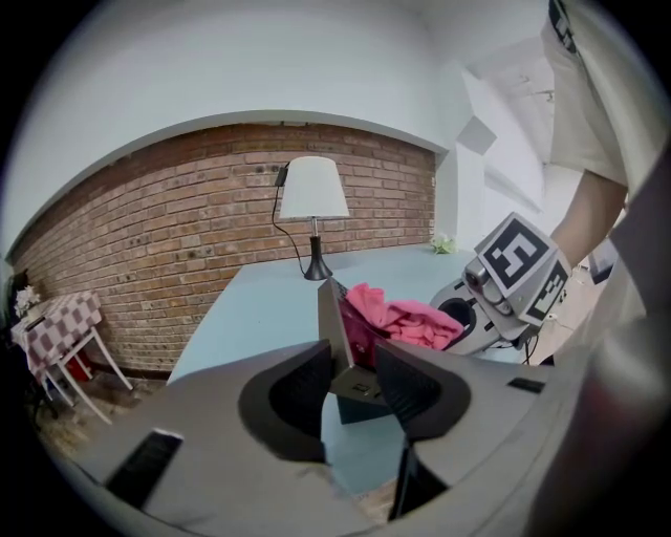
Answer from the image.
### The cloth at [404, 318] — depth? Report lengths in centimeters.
About 17 cm

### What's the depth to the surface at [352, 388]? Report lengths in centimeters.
About 10 cm

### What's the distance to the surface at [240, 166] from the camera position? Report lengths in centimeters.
About 56 cm

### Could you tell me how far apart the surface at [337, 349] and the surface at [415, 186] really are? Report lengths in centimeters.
About 108 cm

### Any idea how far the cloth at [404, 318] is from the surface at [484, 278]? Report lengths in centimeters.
About 10 cm

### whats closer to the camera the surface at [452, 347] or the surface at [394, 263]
The surface at [452, 347]

